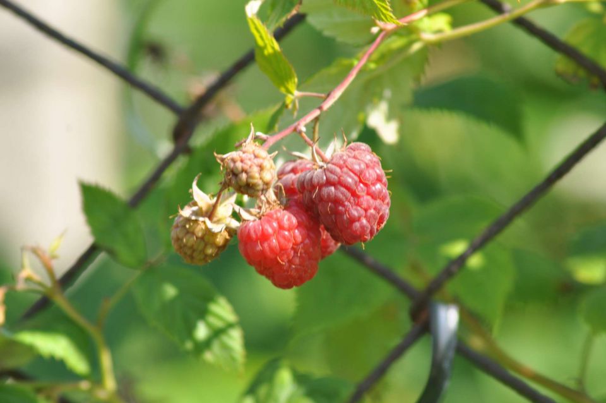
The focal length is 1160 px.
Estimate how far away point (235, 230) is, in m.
0.240
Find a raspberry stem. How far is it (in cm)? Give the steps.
Position in the image: (352, 76)
Endpoints: (265, 148), (466, 0)
Apparent size = √((466 − 265)² + (148 − 0)²) = 250 px
Actual size ≈ 5.2 cm
Distance = focal length × actual size ÷ apparent size = 1160 × 5.2 ÷ 250 = 24.1 cm
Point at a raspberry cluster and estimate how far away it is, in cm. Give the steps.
Position in the image: (288, 218)
Endpoints: (171, 235), (387, 191)
Apparent size = √((387 − 171)² + (235 − 191)²) = 220 px
Actual size ≈ 4.4 cm
Distance = focal length × actual size ÷ apparent size = 1160 × 4.4 ÷ 220 = 23.2 cm
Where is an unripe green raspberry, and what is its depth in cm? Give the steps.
Position in the image: (202, 228)
Endpoints: (187, 261), (234, 194)
Apparent size = √((234 − 187)² + (261 − 194)²) = 82 px
Actual size ≈ 1.6 cm
Distance = focal length × actual size ÷ apparent size = 1160 × 1.6 ÷ 82 = 22.6 cm
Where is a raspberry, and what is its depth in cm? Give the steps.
Position in the image: (348, 194)
Endpoints: (338, 151), (358, 241)
Apparent size = √((358 − 338)² + (241 − 151)²) = 92 px
Actual size ≈ 1.9 cm
Distance = focal length × actual size ÷ apparent size = 1160 × 1.9 ÷ 92 = 24.0 cm
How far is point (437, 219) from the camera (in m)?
0.350
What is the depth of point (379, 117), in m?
0.282
